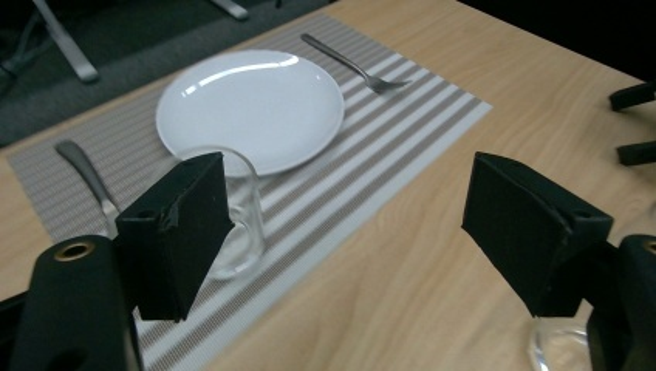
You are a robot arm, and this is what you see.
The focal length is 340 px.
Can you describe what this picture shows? A dark two-fingered gripper is held over a wooden table with a striped placemat set with a white plate, a fork, another piece of cutlery and a clear glass, and more clear glassware is partly visible at the right.
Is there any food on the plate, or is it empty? The plate is empty.
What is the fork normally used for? Picking up and eating food
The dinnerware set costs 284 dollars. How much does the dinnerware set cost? The dinnerware set costs 284 dollars.
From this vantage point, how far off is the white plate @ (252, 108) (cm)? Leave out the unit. 38.6
